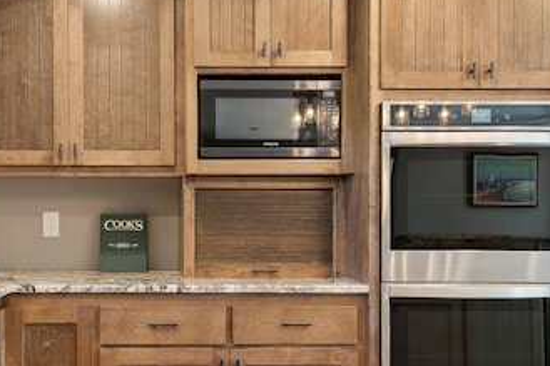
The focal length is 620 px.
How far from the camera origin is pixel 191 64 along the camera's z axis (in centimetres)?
262

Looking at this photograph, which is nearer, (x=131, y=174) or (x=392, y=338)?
(x=392, y=338)

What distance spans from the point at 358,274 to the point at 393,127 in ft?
2.02

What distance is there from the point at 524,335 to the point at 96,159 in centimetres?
191

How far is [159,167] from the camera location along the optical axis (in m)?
2.78

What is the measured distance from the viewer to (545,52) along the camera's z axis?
238 centimetres

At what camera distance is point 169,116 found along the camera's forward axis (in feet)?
9.06

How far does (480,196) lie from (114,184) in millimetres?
1722

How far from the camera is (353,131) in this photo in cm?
258

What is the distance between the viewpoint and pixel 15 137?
109 inches

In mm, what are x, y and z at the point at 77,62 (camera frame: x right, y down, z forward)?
(-859, -524, 2763)

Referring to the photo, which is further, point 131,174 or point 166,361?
point 131,174

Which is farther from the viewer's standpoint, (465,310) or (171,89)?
(171,89)

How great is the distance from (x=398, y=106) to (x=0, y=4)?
1.78 m

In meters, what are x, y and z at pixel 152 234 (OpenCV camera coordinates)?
(-0.59, 0.25, 3.05)

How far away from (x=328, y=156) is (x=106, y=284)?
40.8 inches

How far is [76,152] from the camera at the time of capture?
108 inches

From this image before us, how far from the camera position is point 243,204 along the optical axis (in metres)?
2.85

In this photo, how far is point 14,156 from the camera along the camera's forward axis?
276cm

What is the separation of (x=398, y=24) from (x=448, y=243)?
86 centimetres

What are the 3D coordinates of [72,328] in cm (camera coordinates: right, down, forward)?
(-77, 56, 239)
